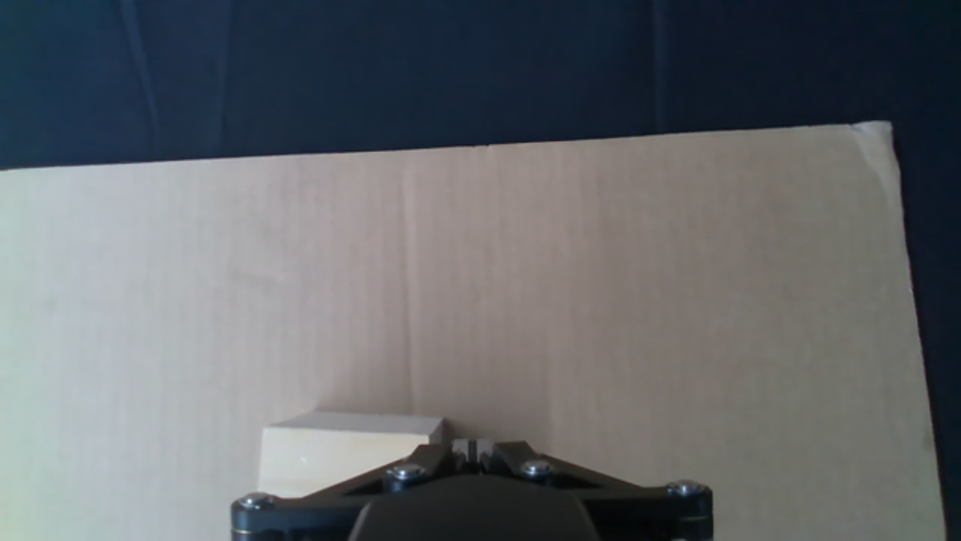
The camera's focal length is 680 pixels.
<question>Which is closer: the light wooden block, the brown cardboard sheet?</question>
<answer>The light wooden block.</answer>
